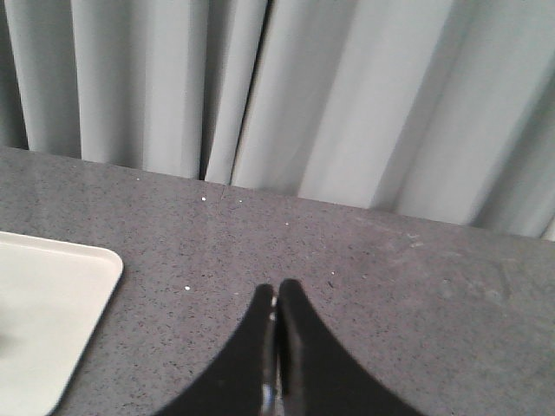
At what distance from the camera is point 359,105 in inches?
24.80

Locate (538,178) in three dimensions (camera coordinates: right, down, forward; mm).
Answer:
(420, -32, 688)

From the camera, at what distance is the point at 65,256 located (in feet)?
1.654

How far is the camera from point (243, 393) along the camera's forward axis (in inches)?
2.59

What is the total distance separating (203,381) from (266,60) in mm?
555

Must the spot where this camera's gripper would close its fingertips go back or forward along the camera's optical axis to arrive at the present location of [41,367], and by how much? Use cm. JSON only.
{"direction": "forward", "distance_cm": 27.3}

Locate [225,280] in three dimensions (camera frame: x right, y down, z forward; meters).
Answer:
(-0.060, 0.101, 0.524)

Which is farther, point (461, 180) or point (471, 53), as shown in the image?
point (461, 180)

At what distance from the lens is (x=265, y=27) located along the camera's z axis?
576mm

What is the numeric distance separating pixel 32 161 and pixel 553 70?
764mm

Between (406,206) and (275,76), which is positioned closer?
(275,76)

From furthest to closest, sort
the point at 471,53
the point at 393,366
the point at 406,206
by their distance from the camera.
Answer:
the point at 406,206 → the point at 471,53 → the point at 393,366

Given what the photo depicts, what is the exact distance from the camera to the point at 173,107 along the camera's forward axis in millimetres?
627

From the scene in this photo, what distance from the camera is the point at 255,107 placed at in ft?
2.031

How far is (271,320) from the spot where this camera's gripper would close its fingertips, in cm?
2.7

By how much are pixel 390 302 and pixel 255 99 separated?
33.3 cm

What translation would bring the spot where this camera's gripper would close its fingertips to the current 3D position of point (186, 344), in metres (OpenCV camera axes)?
(-0.094, 0.118, 0.324)

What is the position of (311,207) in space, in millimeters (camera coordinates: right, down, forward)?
(59, 15, 686)

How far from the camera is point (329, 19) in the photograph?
0.575m

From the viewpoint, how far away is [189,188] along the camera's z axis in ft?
2.195

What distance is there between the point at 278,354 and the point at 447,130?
2.108 ft

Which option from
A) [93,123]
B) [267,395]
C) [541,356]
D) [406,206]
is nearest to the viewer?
[267,395]

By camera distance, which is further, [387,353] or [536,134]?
[536,134]

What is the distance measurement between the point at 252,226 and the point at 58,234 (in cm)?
25.2

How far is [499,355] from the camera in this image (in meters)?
0.499

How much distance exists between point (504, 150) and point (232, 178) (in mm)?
419

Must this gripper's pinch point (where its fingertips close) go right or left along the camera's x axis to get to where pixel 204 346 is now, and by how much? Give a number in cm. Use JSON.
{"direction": "left", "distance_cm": 7.6}
